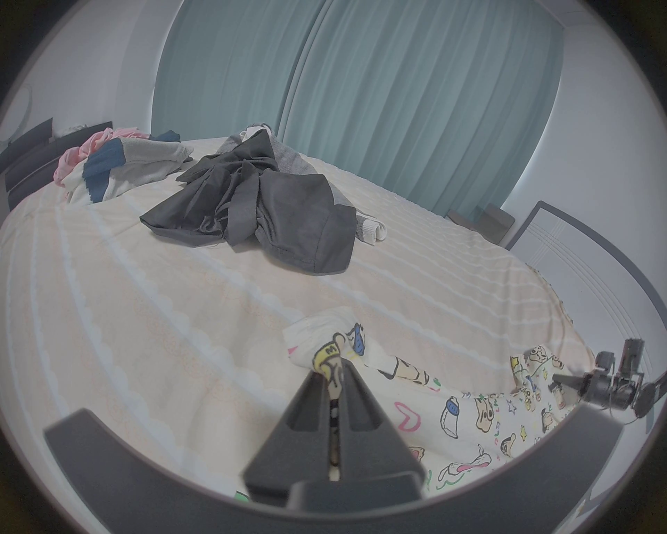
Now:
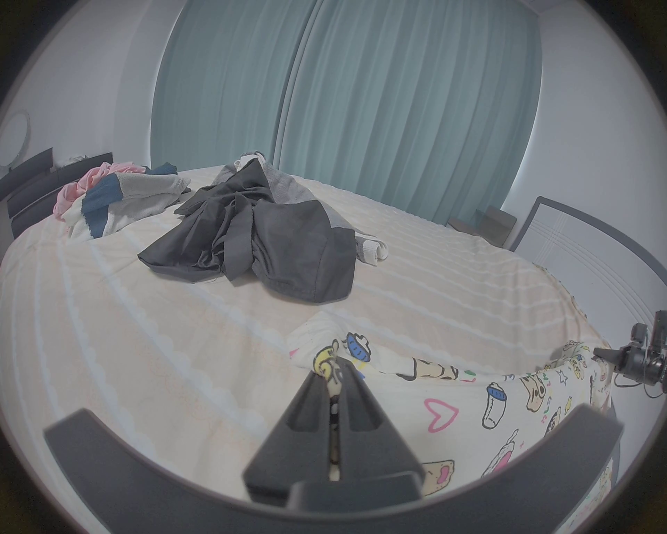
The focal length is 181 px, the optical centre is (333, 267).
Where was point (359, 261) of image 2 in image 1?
[357, 239]
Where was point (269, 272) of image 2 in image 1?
[272, 238]
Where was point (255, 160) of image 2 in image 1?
[263, 130]
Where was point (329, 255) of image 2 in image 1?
[331, 229]
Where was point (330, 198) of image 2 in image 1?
[333, 177]
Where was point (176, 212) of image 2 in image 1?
[178, 179]
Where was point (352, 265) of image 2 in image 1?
[351, 241]
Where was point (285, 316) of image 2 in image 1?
[284, 283]
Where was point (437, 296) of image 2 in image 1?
[430, 280]
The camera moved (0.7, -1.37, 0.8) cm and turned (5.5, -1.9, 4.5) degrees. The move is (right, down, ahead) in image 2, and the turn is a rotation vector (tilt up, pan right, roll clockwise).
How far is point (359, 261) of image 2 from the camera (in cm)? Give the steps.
Same point in image 1: (357, 239)
Lens distortion: small
With the camera's turn undone = (357, 239) rotated by (-5.5, 1.9, -4.5) degrees = (361, 254)
Shift in y = 254 − 261 = -7 px, too small to triangulate
Depth ≈ 35.7 cm
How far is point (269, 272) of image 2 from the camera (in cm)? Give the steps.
Same point in image 1: (272, 238)
Lens distortion: small
With the camera's turn undone = (272, 238) rotated by (-5.5, 1.9, -4.5) degrees = (278, 260)
Shift in y = 260 − 272 = -12 px
Pixels from centre = 260 − 267 = -7 px
Depth = (focal length × move down − pixels from centre × move ahead) / shift = (181 × (-1.37) − (-7) × 0.8) / (-12) = (-247.97 − (-5.6)) / (-12) = -242.37 / (-12) = 20.2 cm
